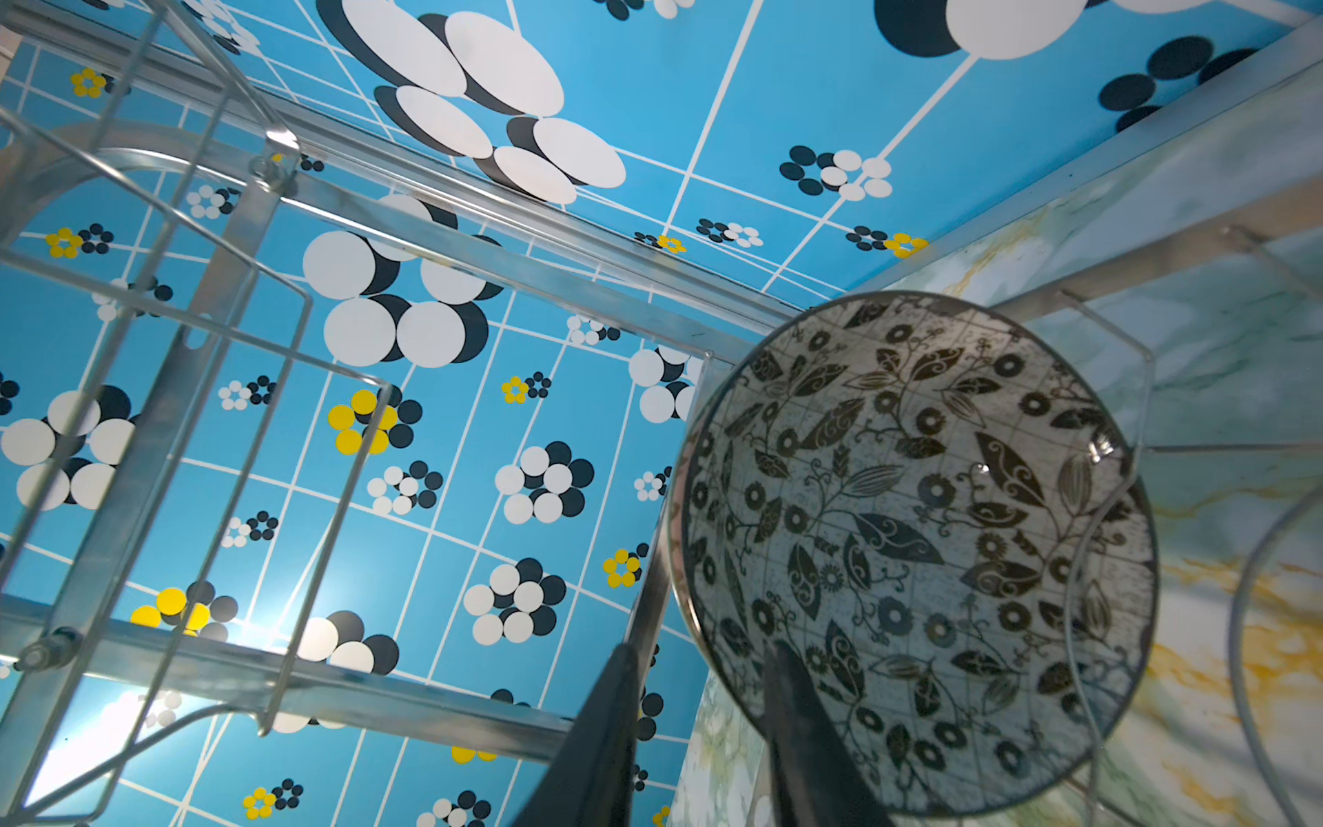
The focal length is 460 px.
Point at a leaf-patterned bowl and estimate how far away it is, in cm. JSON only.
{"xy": [903, 457], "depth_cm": 14.9}
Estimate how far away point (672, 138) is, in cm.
36.9
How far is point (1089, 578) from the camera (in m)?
0.122
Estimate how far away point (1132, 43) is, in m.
0.199
